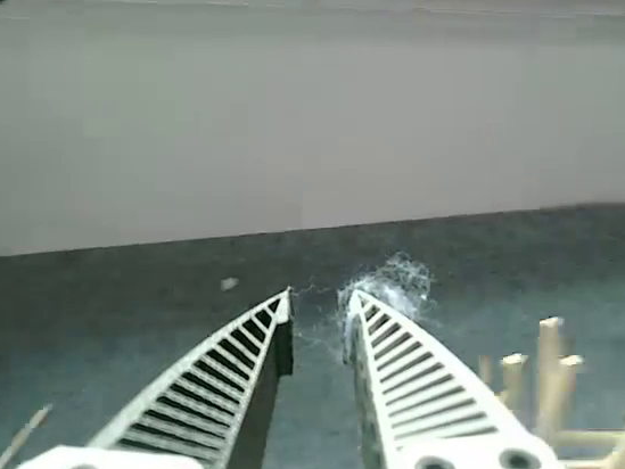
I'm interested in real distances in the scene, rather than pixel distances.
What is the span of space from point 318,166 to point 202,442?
0.379 m

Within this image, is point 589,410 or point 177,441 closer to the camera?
point 177,441

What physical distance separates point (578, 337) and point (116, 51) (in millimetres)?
432

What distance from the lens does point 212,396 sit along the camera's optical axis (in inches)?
3.73

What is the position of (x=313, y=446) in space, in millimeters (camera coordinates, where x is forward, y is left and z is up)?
(367, -1, -150)

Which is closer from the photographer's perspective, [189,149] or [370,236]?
[189,149]

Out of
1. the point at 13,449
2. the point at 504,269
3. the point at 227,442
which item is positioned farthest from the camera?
the point at 504,269

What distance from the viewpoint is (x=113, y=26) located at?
0.330 metres

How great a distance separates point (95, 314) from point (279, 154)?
0.199 m

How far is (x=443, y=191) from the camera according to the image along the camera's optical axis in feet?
1.666

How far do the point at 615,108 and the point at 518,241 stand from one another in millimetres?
150

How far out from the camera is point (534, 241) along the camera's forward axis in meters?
0.521

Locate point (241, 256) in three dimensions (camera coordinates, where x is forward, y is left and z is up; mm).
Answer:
(475, 65, -20)

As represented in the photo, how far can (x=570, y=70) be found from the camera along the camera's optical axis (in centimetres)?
42.4

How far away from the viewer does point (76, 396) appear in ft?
1.235

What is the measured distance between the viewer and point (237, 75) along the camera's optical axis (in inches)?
14.62

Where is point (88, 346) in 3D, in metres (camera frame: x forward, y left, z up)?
(0.402, 0.173, -0.086)

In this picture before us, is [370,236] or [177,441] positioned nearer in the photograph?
[177,441]

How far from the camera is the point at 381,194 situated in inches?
19.37

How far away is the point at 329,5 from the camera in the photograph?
1.114 feet

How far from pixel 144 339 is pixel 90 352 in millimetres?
39

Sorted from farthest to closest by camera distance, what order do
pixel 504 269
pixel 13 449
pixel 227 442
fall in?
pixel 504 269 > pixel 13 449 > pixel 227 442

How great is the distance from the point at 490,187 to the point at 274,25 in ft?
0.920
